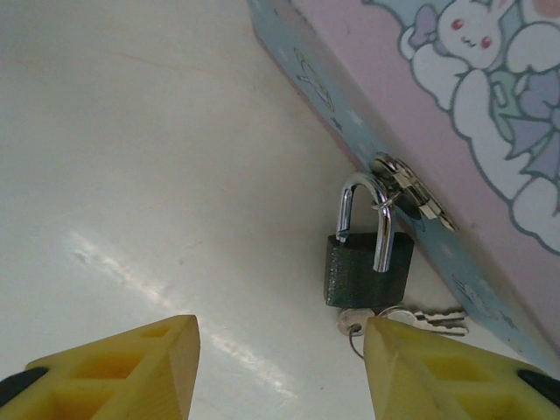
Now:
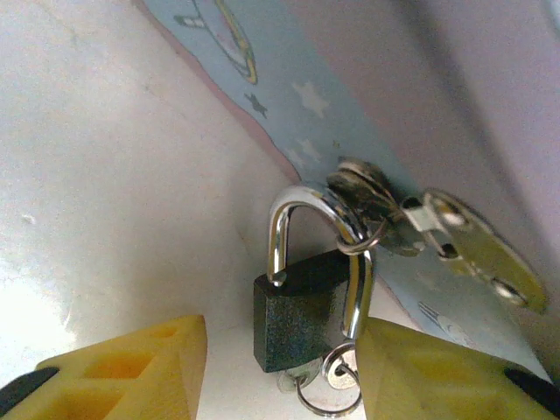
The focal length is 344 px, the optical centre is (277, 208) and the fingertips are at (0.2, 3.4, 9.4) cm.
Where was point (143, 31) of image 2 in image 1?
[282, 82]
